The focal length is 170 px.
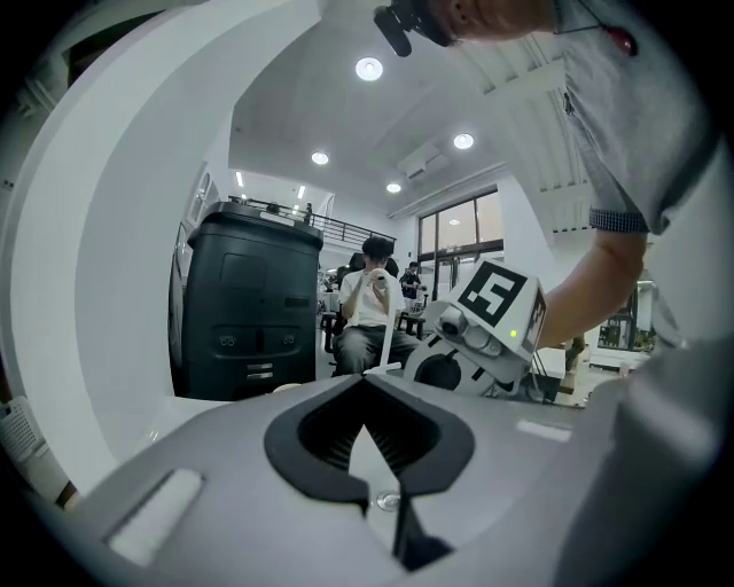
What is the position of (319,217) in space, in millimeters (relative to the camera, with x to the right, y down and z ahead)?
(-1599, -2595, 5691)

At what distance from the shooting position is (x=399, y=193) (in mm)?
5816

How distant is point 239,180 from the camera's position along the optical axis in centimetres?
433.9

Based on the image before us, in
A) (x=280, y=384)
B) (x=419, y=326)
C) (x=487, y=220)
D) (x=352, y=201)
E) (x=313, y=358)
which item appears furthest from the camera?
(x=352, y=201)

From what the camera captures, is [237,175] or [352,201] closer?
[237,175]

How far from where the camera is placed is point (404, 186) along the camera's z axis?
17.740 ft

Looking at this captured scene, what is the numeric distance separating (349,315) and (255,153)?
582.0 cm

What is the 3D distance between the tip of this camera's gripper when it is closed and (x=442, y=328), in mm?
104

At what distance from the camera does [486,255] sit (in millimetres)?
4316

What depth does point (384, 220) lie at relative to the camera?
7.008 meters

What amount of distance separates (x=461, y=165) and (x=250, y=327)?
6.010m

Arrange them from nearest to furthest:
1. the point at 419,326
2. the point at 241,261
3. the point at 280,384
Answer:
the point at 241,261
the point at 280,384
the point at 419,326

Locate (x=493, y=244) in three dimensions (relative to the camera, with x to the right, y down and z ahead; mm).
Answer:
(3565, -1295, 4091)

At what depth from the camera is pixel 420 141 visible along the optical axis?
3519 millimetres

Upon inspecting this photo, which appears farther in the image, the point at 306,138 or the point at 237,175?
the point at 237,175

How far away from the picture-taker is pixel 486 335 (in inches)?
5.58

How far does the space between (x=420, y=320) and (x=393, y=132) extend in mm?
4709

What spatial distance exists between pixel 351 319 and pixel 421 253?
6.035 meters

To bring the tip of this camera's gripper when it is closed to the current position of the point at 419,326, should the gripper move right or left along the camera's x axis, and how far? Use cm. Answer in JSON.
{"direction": "right", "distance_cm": 36.5}

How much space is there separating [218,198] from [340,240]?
4.578 metres

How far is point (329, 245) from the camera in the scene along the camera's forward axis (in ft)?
19.390

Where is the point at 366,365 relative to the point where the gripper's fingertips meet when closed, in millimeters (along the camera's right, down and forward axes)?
(-3, 252, 573)

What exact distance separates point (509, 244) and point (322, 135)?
5436 mm

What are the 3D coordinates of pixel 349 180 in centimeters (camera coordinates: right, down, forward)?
(-54.0, -376.1, 528.5)

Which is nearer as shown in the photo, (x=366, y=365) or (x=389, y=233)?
(x=366, y=365)

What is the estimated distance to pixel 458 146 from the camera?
3.255 m

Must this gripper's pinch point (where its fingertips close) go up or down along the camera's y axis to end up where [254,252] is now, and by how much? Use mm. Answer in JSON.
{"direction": "up", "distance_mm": 194}
